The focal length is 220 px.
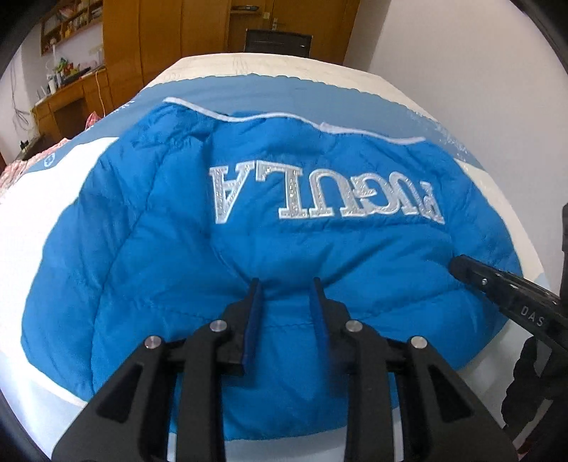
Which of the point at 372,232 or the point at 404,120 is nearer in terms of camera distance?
the point at 372,232

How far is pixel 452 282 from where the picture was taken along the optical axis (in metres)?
0.135

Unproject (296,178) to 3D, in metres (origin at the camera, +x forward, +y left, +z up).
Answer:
(0.165, -0.008, 0.042)

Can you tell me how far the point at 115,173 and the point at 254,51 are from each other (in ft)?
4.591

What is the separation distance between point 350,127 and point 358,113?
91mm

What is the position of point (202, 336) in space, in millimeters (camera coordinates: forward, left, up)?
(70, 31, -38)

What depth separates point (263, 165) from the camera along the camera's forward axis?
16.6cm

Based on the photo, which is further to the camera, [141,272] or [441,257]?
[441,257]

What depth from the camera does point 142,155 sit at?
0.144 m

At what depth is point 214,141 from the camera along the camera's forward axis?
176 mm

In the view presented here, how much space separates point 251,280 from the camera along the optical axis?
0.386 ft

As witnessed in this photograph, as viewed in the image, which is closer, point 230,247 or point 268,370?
point 268,370

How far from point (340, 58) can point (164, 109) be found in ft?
8.618

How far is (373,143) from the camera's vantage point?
0.219 m

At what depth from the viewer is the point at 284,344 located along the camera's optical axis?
0.349 feet

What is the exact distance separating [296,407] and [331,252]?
9.6 cm

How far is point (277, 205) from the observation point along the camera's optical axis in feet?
0.488
